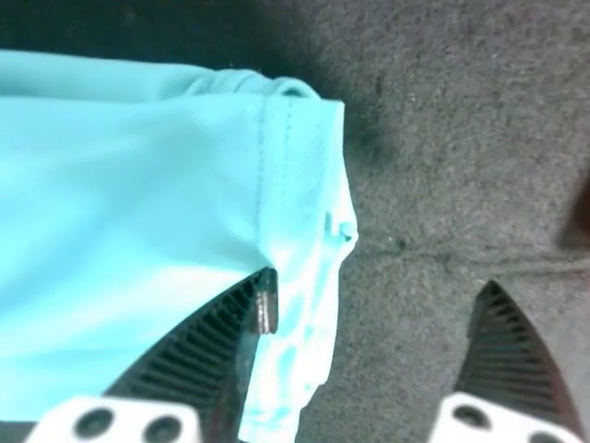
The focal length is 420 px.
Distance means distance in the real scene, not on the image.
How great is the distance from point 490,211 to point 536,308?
5.2 centimetres

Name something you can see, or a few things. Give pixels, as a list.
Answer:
- teal shirt (139,185)

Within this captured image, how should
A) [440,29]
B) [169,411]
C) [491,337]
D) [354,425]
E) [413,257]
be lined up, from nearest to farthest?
1. [169,411]
2. [491,337]
3. [440,29]
4. [413,257]
5. [354,425]

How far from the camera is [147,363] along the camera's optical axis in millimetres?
90

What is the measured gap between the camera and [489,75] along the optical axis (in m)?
0.14

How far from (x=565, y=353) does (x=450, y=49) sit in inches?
5.69

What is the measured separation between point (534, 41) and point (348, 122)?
0.06m

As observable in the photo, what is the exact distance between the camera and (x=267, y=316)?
0.404ft

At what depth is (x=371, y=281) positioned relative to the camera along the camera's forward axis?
176 mm

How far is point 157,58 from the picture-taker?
14.1cm

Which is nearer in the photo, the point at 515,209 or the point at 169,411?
the point at 169,411

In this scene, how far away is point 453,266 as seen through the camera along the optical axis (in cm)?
17.0

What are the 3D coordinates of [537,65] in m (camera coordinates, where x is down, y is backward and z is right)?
(-0.049, -0.136, 0.080)

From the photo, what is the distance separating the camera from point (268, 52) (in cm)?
14.0

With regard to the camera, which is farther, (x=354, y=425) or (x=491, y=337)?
(x=354, y=425)

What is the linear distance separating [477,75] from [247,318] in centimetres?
10.8

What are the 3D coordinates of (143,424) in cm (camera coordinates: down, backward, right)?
(3.6, -7.3, -2.6)

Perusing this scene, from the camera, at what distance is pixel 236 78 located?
131 millimetres
